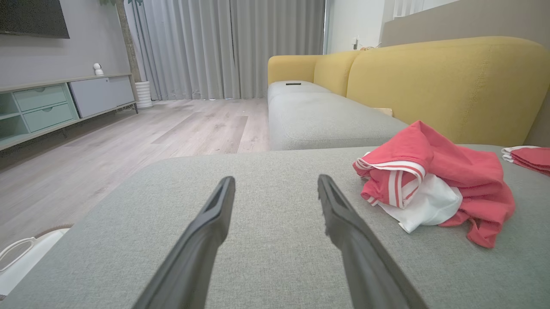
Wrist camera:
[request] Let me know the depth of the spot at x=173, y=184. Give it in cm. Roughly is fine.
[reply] Estimated at 40 centimeters.
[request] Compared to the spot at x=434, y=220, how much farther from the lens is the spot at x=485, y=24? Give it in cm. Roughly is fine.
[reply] Roughly 59 centimeters farther from the camera.
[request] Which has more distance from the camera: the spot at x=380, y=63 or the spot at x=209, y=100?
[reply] The spot at x=209, y=100, I'd say.
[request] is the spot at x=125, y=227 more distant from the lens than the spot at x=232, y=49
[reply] No.
